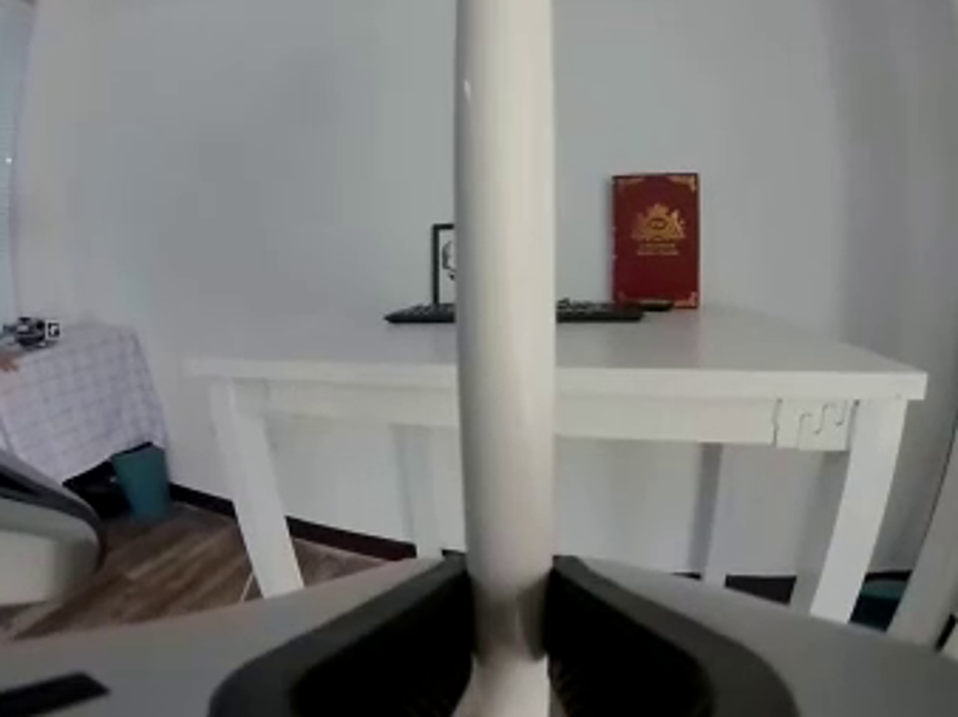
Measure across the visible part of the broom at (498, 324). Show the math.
Physical size: about 2.1 cm
Opposite edges: (457, 324), (554, 324)
Apparent size = 554 - 457 = 97 px
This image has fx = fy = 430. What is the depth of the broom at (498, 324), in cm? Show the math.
Depth = focal length * physical size / apparent size = 430 * 2.1 / 97 = 9.3 cm
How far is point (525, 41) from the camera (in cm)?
8.4
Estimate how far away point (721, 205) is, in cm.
80.4
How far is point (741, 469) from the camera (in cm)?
81.9
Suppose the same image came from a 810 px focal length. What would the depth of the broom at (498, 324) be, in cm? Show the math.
Depth = focal length * physical size / apparent size = 810 * 2.1 / 97 = 17.5 cm
